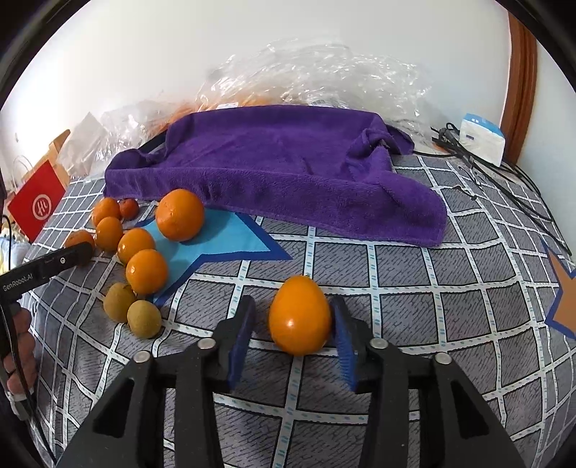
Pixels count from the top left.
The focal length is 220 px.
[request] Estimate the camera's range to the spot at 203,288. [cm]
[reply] 13.8
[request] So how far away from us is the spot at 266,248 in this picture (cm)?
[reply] 15.7
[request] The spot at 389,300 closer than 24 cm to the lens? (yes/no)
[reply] Yes
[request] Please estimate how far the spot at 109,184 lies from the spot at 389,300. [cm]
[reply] 33.6
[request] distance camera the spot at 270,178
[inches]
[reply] 6.0
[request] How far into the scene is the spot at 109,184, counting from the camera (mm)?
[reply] 214
